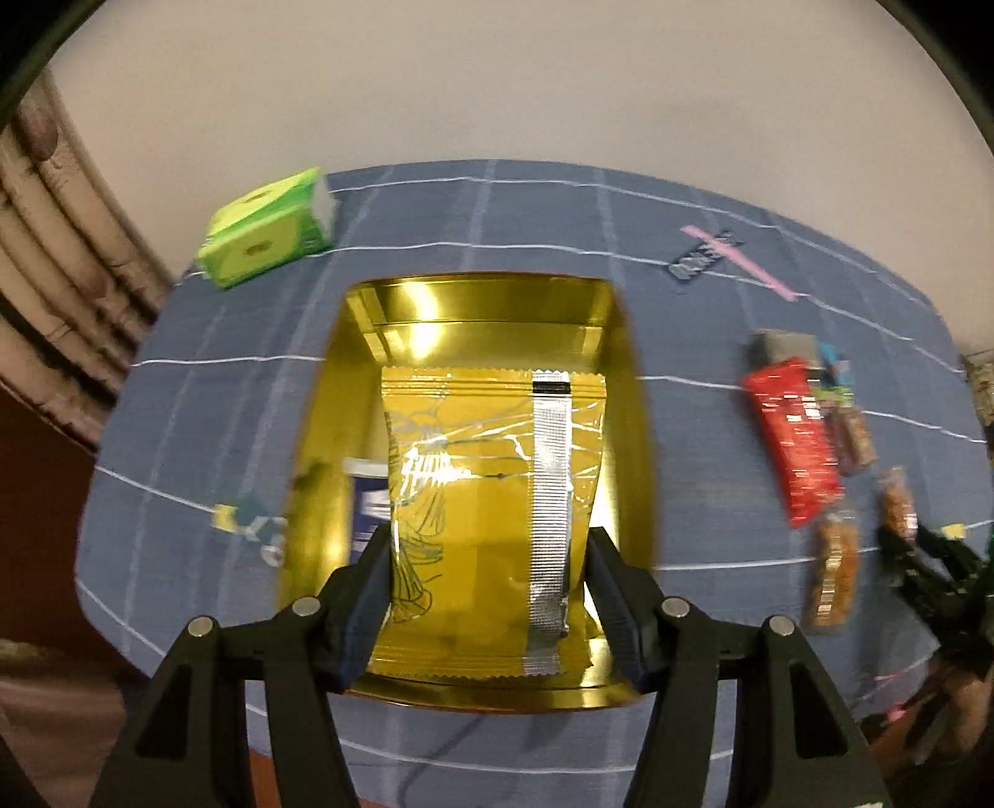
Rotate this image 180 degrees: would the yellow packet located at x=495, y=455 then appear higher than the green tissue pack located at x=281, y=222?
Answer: Yes
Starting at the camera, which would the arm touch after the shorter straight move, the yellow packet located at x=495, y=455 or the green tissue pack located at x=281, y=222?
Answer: The yellow packet
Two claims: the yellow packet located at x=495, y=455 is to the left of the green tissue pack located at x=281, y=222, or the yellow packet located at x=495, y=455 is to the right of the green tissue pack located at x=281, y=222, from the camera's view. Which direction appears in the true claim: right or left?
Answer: Right
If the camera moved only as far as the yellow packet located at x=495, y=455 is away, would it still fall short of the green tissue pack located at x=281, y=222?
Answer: Yes
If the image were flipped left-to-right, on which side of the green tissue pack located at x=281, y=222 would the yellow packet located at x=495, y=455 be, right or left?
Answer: Left
